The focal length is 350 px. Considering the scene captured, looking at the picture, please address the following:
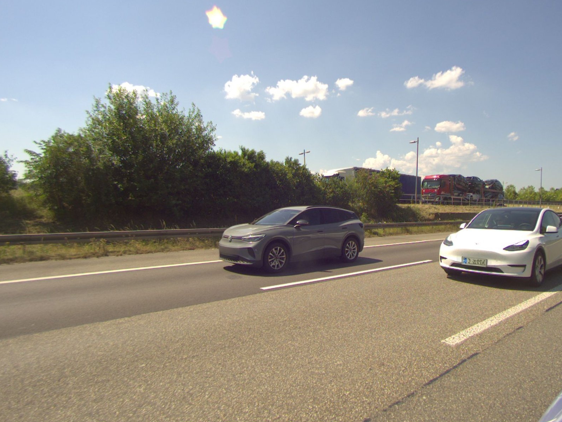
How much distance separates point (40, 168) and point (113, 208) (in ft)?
11.3

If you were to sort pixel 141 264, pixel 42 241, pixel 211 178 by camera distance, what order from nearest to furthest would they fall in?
1. pixel 141 264
2. pixel 42 241
3. pixel 211 178

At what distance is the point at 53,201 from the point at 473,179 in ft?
151

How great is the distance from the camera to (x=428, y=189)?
40.4 meters

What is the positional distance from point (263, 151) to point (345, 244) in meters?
11.6

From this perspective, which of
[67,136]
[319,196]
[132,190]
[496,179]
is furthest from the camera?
[496,179]

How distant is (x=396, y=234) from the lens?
21.2m

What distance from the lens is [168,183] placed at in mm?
15707

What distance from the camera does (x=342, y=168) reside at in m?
35.9

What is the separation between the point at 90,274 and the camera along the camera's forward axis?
26.9 feet

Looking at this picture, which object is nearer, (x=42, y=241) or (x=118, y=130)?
(x=42, y=241)

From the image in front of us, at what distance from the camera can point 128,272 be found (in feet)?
28.2

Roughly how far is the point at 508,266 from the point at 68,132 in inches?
599

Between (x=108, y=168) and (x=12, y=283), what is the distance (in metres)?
8.16

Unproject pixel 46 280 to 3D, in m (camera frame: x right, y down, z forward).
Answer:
(-4.92, 1.41, 7.66)

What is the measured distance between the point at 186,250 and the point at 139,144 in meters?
6.45

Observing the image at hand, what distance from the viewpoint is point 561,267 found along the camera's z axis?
29.4 ft

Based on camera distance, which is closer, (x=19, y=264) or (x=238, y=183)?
(x=19, y=264)

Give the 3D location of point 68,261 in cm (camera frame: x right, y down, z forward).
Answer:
(-612, 139, 1047)

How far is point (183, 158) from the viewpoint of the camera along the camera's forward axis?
670 inches

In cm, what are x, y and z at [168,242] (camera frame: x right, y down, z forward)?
(-485, 131, 1554)

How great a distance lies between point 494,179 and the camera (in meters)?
49.0

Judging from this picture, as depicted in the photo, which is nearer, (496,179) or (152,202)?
(152,202)
